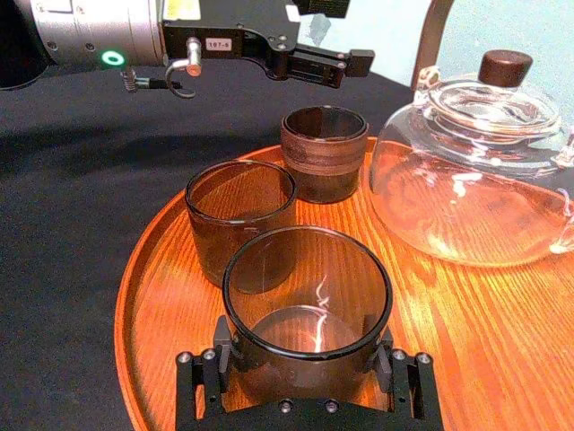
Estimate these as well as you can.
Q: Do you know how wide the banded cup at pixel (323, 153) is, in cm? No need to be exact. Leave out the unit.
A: 7
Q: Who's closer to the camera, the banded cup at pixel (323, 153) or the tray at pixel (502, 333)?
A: tray
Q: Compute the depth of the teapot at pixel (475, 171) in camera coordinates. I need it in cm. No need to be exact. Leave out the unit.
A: 21
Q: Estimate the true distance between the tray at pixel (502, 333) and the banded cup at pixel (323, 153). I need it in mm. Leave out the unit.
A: 165
